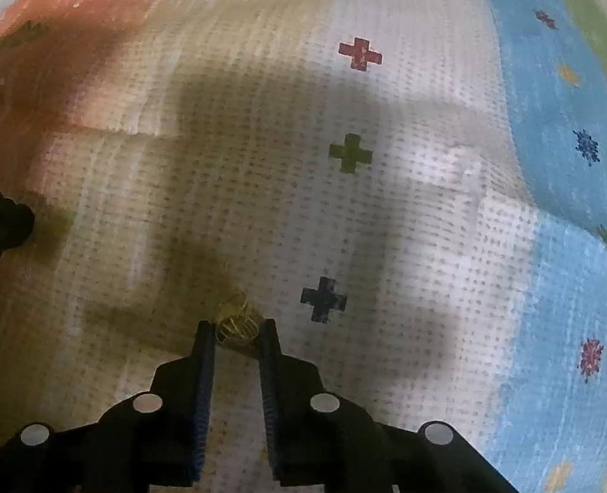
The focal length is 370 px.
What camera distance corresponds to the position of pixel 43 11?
0.488 ft

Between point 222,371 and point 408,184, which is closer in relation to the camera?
point 222,371

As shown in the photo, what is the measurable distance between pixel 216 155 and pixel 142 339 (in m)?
0.07

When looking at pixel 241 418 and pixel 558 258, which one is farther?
pixel 558 258

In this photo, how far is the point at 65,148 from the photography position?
5.12 inches

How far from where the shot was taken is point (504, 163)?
0.483 feet

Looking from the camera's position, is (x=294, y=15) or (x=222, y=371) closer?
(x=222, y=371)

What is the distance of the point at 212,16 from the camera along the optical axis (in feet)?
0.51

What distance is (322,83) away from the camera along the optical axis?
148 millimetres

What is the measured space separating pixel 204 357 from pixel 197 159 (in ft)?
0.25

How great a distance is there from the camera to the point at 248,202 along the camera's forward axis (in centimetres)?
13.3

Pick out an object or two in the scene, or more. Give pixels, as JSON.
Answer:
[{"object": "small gold openwork ring", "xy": [238, 322]}]

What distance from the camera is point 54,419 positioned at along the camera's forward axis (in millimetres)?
103

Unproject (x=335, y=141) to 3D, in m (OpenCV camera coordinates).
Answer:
(0.013, -0.041, 0.141)

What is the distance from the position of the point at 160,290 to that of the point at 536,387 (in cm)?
15.8

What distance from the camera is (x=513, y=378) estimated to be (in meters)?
0.12

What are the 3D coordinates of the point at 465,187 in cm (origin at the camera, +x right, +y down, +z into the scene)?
(6.7, -2.4, 13.9)

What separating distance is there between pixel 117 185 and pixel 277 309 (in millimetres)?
78
